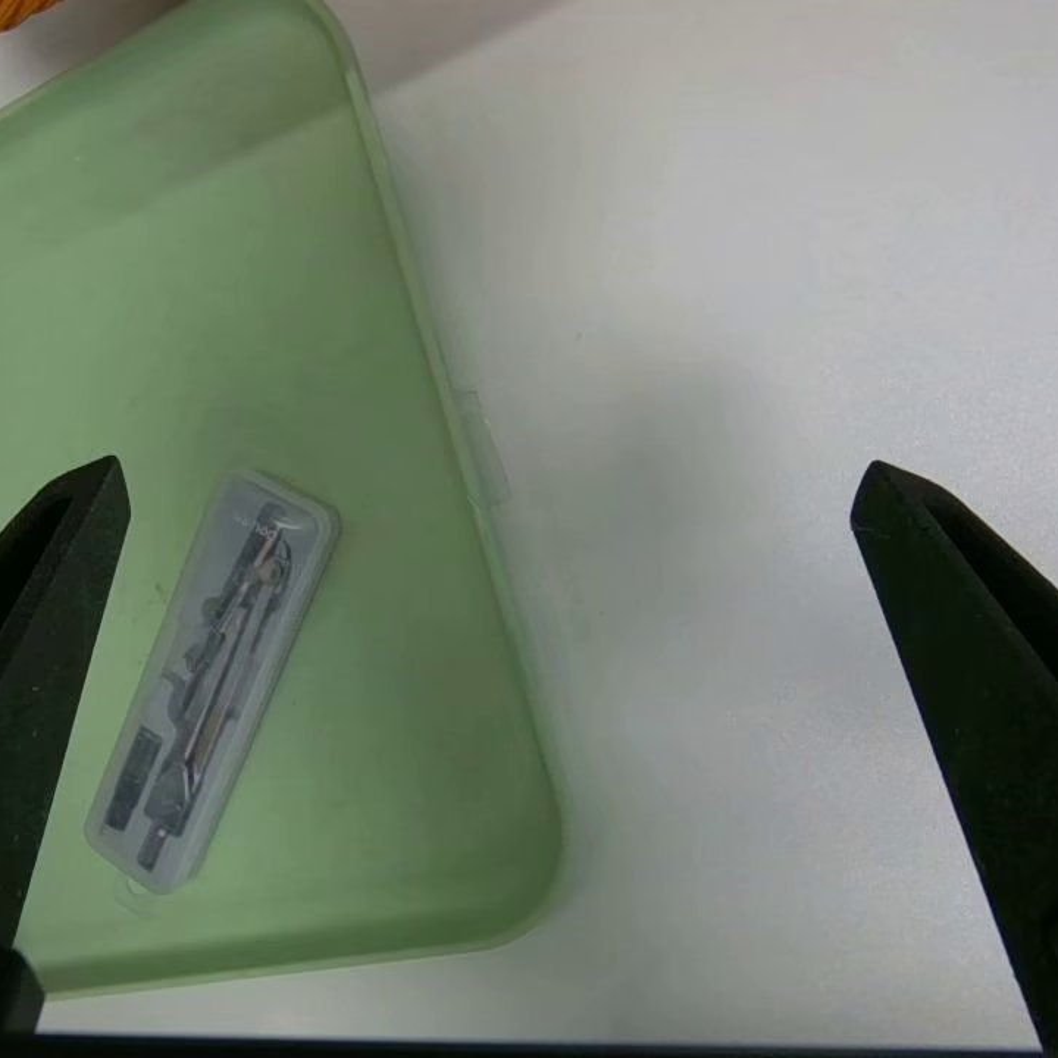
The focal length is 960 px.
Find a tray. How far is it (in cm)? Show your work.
Location: (165, 313)
Edge pixels: (63, 76), (313, 965)
Apparent size = sqrt((313 - 63)**2 + (965 - 76)**2) = 923 px
Physical size ~ 27.5 cm
Depth = focal length * physical size / apparent size = 960 * 27.5 / 923 = 28.6 cm
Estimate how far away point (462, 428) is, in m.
0.251
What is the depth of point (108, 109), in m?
0.287
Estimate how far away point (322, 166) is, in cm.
26.4
